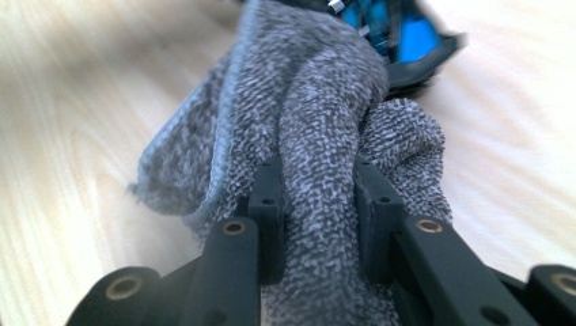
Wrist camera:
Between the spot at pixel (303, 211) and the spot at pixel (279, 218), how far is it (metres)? 0.009
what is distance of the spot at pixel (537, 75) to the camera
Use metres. 0.150
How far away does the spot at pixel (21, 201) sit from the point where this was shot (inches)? 6.7
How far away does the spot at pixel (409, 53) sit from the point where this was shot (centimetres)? 13.3
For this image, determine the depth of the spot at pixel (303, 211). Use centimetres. 7.6
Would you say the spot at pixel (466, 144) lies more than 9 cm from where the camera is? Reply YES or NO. YES
